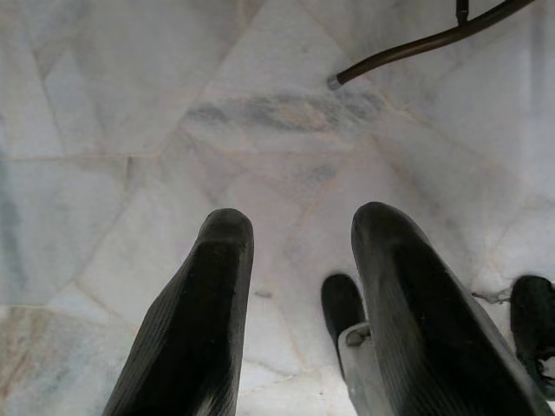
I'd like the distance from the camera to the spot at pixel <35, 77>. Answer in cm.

83.2 centimetres

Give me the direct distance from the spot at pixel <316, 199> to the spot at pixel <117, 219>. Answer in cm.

41.0 centimetres

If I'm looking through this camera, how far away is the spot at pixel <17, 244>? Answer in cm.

75.8 centimetres

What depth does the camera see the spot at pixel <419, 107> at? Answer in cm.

66.7 centimetres

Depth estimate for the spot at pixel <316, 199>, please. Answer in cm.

67.3 centimetres

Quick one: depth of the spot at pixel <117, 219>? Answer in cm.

72.8 centimetres

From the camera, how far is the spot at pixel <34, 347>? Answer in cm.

72.4 centimetres

